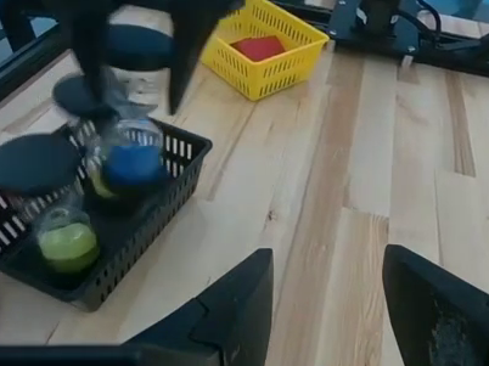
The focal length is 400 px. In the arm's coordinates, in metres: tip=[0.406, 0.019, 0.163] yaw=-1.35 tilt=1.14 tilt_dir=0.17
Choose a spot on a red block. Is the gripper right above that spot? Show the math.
Red block: at (258, 49)
Where the gripper would land: below the image
Error right in the image ~ -0.045 m
Error up in the image ~ 0.399 m
Image right, in the arm's axes = (cos(yaw), sin(yaw)) = (cos(-1.35), sin(-1.35)) = (0.219, -0.976)
Image up, in the arm's axes = (-sin(yaw), cos(yaw)) = (0.976, 0.219)
Move = error right * image right + error up * image up = -0.045 * (0.219, -0.976) + 0.399 * (0.976, 0.219) = (0.380, 0.131) m
Goal = tip + move = (0.406, 0.019) + (0.380, 0.131) = (0.786, 0.150) m
Distance to move = sqrt(0.380**2 + 0.131**2) = 0.402 m
Lined up (within 0.02 m)? 0.402 >= 0.02, so no
